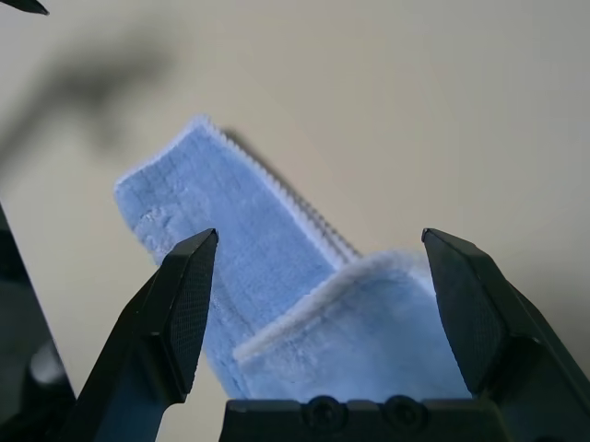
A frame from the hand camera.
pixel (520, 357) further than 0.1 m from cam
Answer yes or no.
no

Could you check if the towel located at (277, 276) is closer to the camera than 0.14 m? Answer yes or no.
no

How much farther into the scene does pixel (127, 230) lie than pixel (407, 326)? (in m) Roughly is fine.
0.09

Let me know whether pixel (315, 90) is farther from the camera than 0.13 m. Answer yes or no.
yes

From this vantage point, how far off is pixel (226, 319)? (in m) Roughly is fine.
0.23

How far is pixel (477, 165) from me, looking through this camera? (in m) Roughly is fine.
0.21

